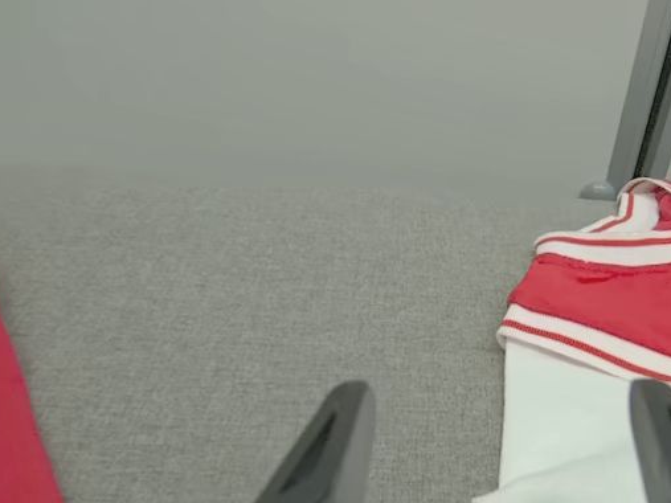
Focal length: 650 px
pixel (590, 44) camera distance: 62.0 centimeters
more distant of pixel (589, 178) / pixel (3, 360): pixel (589, 178)
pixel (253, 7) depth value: 65.9 centimeters
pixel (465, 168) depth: 70.6 centimeters
